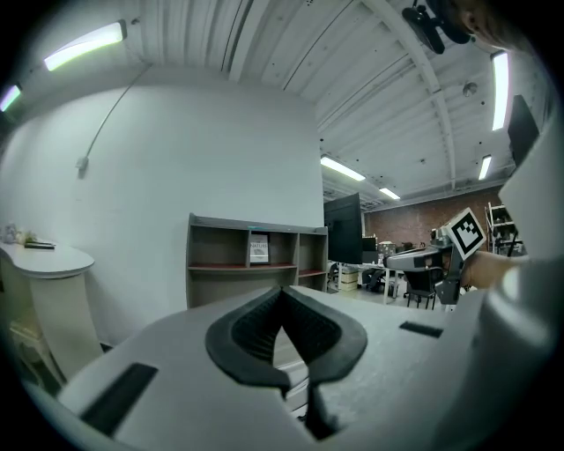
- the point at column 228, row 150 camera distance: 818 mm
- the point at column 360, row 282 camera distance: 2908 mm
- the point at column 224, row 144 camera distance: 807 mm
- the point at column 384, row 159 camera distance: 2222 mm
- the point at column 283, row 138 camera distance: 1022 mm
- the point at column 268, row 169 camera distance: 931 mm
